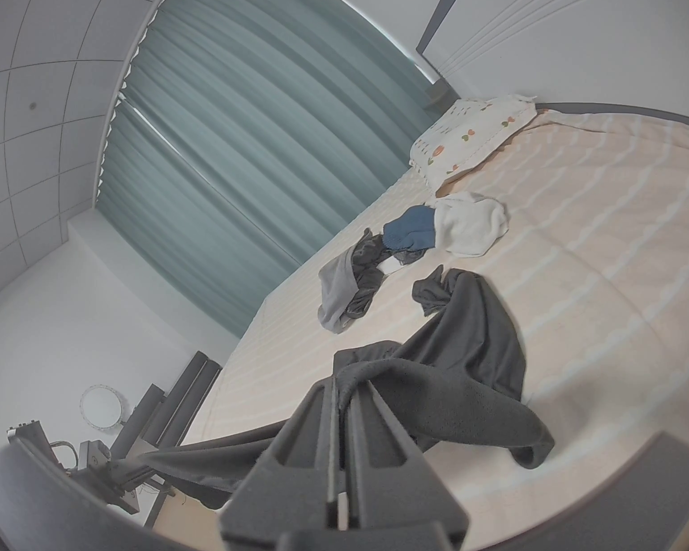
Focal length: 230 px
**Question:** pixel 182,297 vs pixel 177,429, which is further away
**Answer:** pixel 182,297

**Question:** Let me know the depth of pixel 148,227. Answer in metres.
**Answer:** 2.06

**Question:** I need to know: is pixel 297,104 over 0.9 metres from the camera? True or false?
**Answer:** True

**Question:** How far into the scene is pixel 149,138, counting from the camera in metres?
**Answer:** 1.48

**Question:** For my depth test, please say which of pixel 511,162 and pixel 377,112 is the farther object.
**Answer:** pixel 377,112

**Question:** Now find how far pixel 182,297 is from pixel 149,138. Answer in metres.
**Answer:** 1.91

